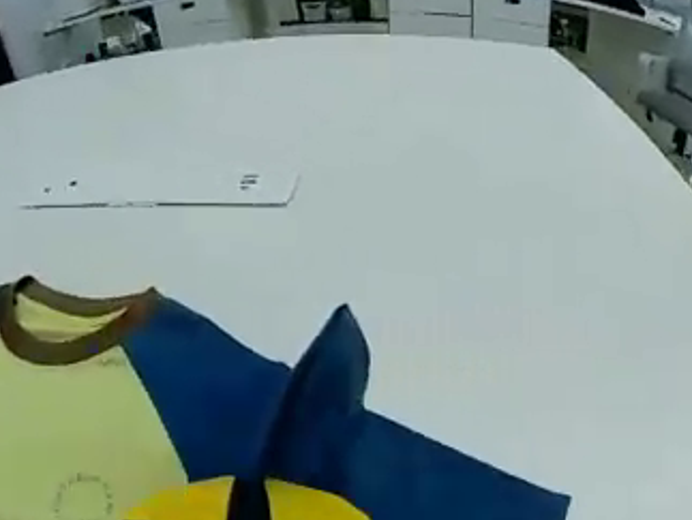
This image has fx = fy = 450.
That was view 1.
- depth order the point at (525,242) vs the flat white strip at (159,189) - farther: The flat white strip at (159,189).
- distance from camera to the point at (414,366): 9.8 in.
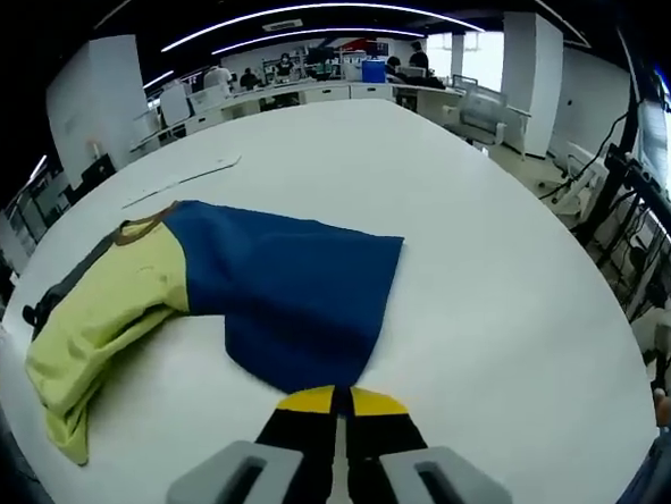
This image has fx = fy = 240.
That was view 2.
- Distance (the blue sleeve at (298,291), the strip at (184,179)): 14.7 in.
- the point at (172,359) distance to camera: 5.1 in.
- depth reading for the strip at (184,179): 14.5 in.
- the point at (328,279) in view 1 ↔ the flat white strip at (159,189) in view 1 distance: 8.0 in.
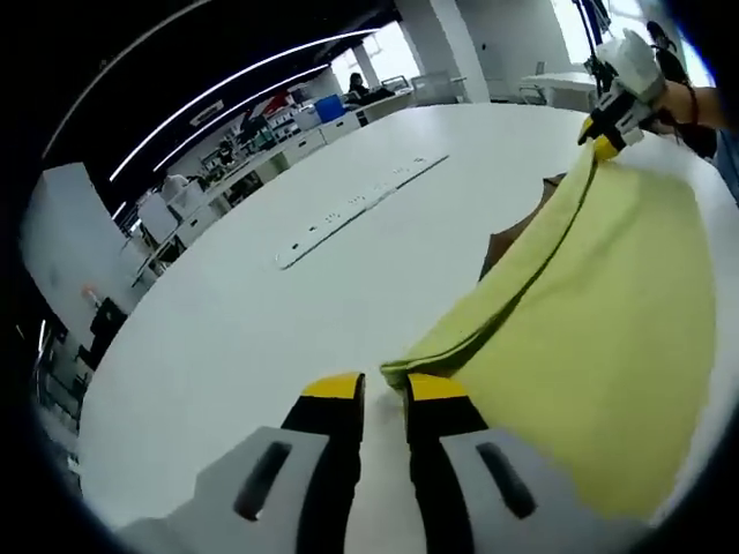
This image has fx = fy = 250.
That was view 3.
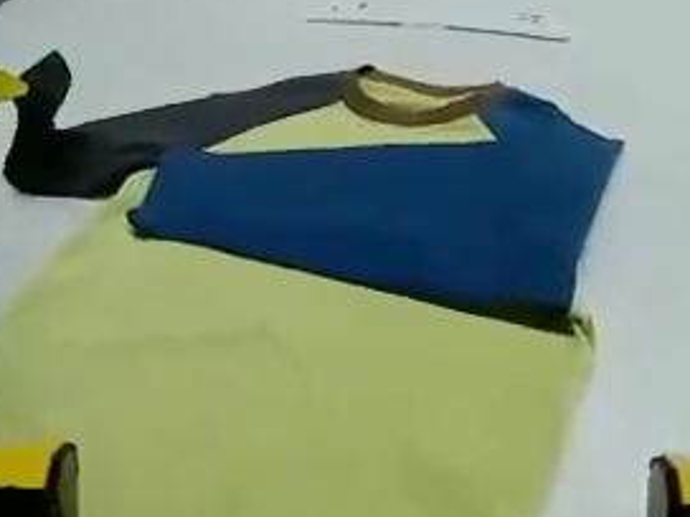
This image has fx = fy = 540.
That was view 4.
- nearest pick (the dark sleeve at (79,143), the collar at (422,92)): The collar.
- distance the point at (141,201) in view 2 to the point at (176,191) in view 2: 4.3 in.
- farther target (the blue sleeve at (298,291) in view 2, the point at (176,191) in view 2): The point at (176,191) in view 2.
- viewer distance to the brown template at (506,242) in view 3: 6.8 in.
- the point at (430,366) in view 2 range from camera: 4.7 in.
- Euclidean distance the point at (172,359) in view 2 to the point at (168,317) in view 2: 1.5 in.
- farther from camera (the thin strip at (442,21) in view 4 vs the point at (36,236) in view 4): The thin strip at (442,21) in view 4.
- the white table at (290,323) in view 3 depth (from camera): 8.0 in.
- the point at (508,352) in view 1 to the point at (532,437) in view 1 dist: 2.2 in.
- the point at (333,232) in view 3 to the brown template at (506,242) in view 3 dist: 7.8 in.
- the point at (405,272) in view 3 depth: 7.7 in.
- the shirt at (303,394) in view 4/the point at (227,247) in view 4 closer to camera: The shirt at (303,394) in view 4.
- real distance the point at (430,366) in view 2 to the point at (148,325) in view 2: 7.8 in.
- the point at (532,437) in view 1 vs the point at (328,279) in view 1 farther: The point at (328,279) in view 1.
